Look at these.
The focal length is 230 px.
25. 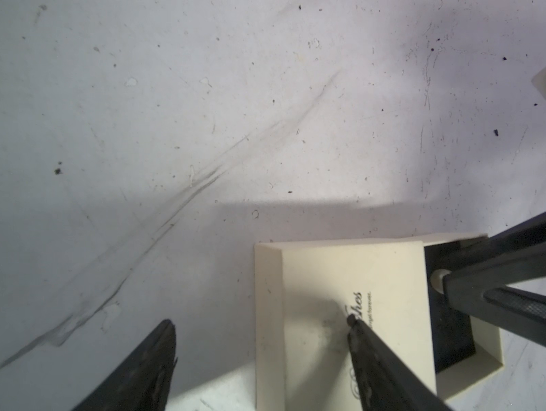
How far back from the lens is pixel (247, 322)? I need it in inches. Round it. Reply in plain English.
The depth of pixel (247, 322) is 5 in.
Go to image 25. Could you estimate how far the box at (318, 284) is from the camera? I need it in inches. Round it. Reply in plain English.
From where the picture was taken, the box at (318, 284) is about 4 in away.
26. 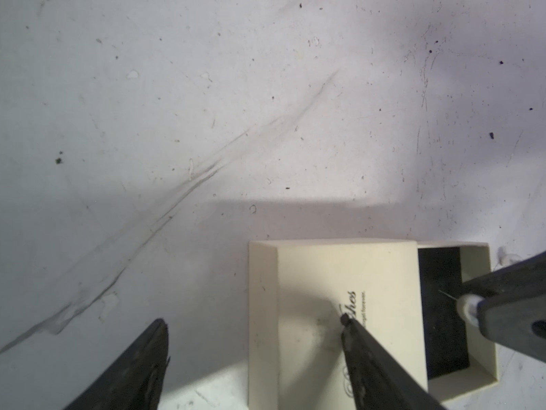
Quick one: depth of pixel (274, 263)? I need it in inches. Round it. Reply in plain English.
Pixel (274, 263) lies at roughly 4 in from the camera.
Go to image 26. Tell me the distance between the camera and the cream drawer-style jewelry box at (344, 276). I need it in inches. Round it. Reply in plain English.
Measured from the camera, the cream drawer-style jewelry box at (344, 276) is 4 in away.
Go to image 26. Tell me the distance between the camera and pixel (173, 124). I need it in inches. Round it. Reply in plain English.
Seen from the camera, pixel (173, 124) lies at a depth of 4 in.
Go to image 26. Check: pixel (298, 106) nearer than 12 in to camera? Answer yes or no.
yes
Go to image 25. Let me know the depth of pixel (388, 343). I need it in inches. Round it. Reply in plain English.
From the look of it, pixel (388, 343) is 4 in from the camera.
